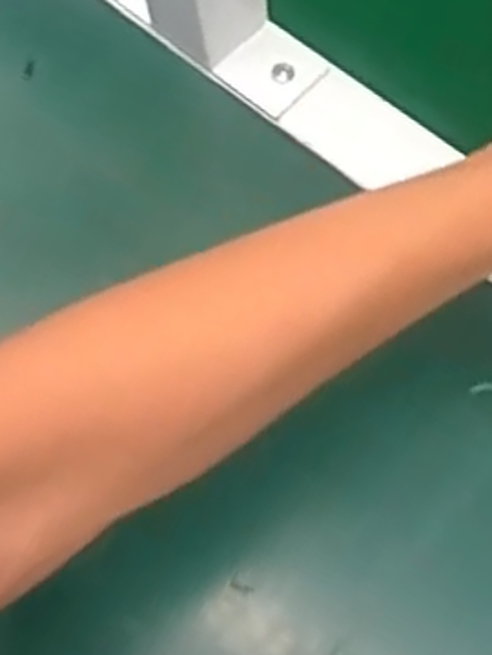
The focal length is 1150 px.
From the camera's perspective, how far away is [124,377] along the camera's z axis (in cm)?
33.3

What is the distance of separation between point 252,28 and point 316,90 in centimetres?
4.2

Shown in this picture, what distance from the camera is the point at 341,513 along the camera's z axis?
0.443 metres

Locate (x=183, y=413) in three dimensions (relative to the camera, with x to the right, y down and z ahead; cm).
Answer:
(-1.8, 2.5, 34.3)

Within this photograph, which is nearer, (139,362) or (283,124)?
(139,362)

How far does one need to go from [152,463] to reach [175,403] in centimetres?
1.9

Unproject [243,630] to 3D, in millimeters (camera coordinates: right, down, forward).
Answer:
(-1, 110, 433)

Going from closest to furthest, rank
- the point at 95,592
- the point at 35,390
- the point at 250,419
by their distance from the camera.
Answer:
the point at 35,390, the point at 250,419, the point at 95,592

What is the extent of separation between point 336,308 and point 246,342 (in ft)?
0.102

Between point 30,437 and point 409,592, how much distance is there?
0.561 ft

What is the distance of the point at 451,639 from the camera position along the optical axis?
1.366 ft

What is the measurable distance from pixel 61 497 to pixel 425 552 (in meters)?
0.159

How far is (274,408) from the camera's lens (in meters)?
0.363

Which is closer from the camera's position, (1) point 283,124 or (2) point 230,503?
(2) point 230,503

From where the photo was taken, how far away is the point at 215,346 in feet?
1.129

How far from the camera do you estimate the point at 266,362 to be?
35.2 centimetres

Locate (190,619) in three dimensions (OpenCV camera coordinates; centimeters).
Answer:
(-2.0, 10.7, 43.7)

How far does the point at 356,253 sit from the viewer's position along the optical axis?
0.362 metres

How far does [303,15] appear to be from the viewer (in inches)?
24.12

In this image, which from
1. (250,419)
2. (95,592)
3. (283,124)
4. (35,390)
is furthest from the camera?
(283,124)

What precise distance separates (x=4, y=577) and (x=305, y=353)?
10.8 centimetres

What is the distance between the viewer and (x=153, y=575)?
446 millimetres

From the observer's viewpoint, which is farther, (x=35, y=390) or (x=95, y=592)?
(x=95, y=592)
